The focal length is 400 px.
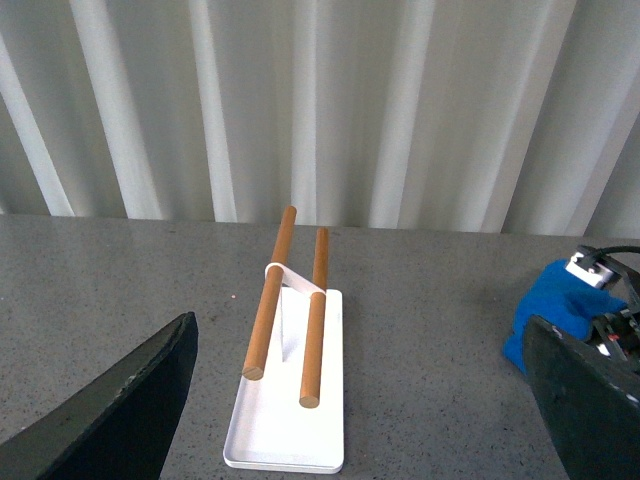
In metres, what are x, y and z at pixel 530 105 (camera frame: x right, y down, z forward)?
(0.312, -0.208, 0.587)

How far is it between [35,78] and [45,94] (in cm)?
2.4

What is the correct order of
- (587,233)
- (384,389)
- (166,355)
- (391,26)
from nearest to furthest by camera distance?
(166,355) < (384,389) < (391,26) < (587,233)

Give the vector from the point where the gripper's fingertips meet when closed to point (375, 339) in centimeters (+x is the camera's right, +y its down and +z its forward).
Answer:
(5.7, 9.0, 37.3)

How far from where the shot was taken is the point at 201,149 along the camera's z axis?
65.5cm

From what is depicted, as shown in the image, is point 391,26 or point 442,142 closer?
point 391,26

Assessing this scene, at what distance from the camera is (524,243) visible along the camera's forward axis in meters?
0.698

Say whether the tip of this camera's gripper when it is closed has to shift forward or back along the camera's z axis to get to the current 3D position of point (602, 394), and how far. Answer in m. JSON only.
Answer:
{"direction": "back", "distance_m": 0.027}

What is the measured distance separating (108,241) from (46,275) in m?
0.105

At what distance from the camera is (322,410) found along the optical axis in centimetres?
38.6

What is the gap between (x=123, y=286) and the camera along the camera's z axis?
1.777 ft

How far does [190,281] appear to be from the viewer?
1.834 ft

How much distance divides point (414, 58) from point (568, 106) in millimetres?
263

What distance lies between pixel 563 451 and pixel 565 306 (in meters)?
0.354

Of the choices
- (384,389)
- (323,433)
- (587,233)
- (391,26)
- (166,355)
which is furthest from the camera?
(587,233)

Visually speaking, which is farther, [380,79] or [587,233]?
[587,233]

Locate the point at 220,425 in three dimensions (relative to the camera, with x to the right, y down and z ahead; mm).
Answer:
(-93, 167, 370)

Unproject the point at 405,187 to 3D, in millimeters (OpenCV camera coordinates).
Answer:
(141, -96, 659)

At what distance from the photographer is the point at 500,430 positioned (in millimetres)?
380

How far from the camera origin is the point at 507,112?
1.948 ft

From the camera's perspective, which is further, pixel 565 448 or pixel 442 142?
pixel 442 142

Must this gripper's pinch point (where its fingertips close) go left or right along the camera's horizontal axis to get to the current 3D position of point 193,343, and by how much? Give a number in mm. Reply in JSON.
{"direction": "left", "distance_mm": 40}

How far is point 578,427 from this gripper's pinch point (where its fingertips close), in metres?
0.051

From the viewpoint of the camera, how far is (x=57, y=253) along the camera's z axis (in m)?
0.603

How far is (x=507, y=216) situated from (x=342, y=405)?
508mm

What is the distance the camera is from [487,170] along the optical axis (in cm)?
65.0

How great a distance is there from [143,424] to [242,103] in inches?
23.05
